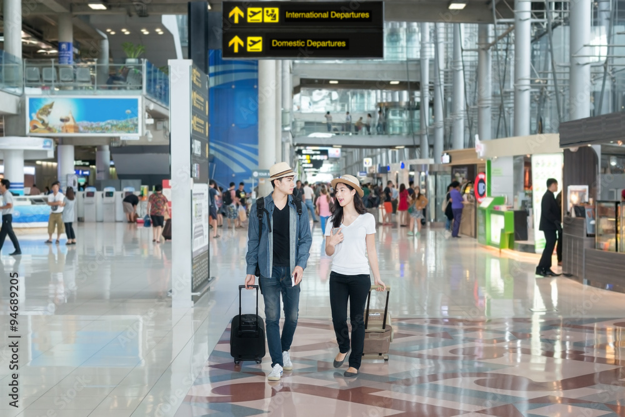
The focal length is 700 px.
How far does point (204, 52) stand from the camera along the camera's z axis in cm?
948

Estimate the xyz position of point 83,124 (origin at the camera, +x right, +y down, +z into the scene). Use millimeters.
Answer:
(-7783, -2867, 23797)

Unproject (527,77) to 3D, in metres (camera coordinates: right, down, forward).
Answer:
(6.11, -3.74, 19.94)

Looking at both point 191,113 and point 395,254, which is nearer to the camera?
point 191,113

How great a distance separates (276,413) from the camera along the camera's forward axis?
4352mm

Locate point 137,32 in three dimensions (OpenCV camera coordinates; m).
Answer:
(-7.78, -7.79, 31.08)

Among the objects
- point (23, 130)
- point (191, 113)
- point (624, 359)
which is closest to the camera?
point (624, 359)

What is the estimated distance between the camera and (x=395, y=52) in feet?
143

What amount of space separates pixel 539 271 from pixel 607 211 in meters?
1.81

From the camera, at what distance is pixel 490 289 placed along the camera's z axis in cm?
975

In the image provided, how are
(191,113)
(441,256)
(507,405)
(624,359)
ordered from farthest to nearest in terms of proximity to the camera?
(441,256)
(191,113)
(624,359)
(507,405)

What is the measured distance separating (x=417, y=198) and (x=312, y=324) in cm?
1280

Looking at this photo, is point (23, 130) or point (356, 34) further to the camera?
point (23, 130)

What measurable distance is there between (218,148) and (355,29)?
24.2 meters

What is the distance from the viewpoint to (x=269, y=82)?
1068 inches

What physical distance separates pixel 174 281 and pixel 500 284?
4.87 metres

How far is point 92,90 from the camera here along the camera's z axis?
2389 centimetres

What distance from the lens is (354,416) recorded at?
4.30 metres

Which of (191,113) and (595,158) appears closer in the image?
(191,113)

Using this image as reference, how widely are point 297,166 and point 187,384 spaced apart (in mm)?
58810

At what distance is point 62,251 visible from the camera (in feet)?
50.2

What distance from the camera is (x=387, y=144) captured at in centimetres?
4447

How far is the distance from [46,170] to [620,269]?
4053 cm
